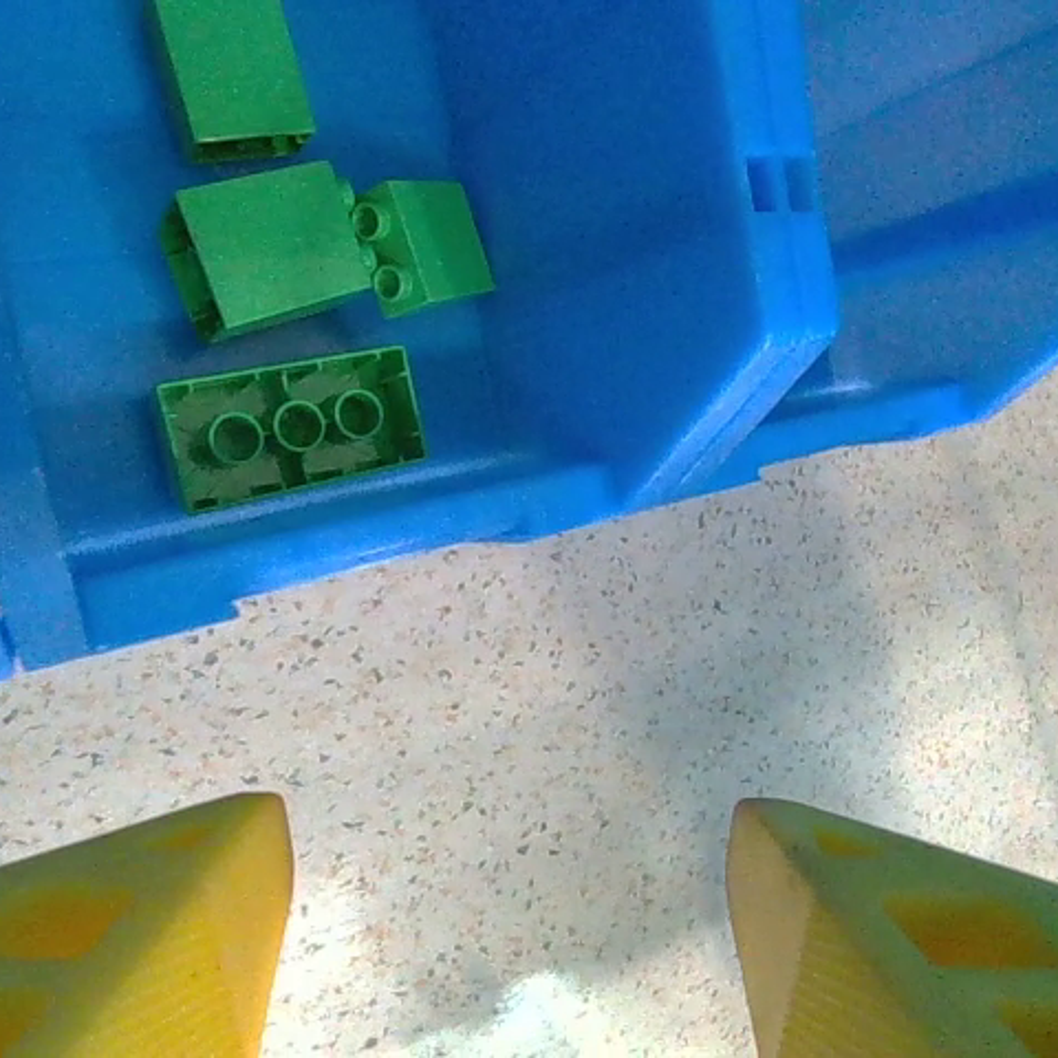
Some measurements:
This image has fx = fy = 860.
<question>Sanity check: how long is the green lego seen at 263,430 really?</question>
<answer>Along its longest axis, the green lego seen at 263,430 measures 0.064 meters.</answer>
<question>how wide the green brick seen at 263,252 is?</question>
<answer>Measured across, the green brick seen at 263,252 comes to 0.033 meters.</answer>
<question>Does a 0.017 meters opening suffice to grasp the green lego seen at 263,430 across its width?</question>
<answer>no</answer>
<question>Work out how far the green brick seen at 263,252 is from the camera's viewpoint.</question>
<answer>From the lens, the green brick seen at 263,252 is about 0.199 meters away.</answer>
